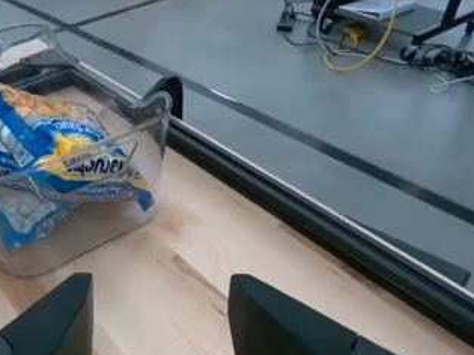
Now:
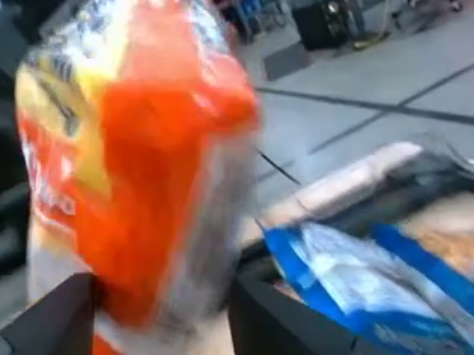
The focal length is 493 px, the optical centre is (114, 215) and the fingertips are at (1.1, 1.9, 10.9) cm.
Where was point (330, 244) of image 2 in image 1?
out of view
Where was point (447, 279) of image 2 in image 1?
[14, 122]
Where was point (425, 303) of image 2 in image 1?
out of view
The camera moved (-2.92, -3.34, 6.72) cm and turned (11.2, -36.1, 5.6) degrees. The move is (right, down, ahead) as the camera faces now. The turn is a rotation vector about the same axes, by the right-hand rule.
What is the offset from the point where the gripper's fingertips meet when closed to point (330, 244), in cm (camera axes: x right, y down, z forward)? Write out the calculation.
In image 1: out of view, so can't triangulate
Depth: about 29.3 cm
Right of the camera = (x - centre x) * depth / focal length = (330 - 114) * 29.3 / 493 = 12.8 cm
Down from the camera = (y - centre y) * depth / focal length = (244 - 215) * 29.3 / 493 = 1.7 cm
From the fingertips = (right, down, depth) - fingertips = (12.8, 1.7, 29.3) - (1.1, 1.9, 10.9) = (11.7, -0.2, 18.4) cm
Between the fingers? no
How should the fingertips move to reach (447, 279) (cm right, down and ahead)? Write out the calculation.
In image 1: (14, 122)
Lens distortion: small
Without the rotation = (14, 122) rotated by (-11.2, 36.1, -5.6) degrees = (335, 214)
Shift in x = 335 - 447 = -112 px
Pixels from centre = 335 - 114 = 221 px
Depth = (focal length * move right - pixels from centre * move ahead) / shift = (493 * (-2.92) - 221 * 6.72) / (-112) = (-1439.56 - 1485.12) / (-112) = -2924.68 / (-112) = 26.1 cm
Right of the camera: about 17.8 cm
Down from the camera: about 3.4 cm
From the fingertips = (right, down, depth) - fingertips = (17.8, 3.4, 26.1) - (1.1, 1.9, 10.9) = (16.7, 1.5, 15.2) cm
Between the fingers? no
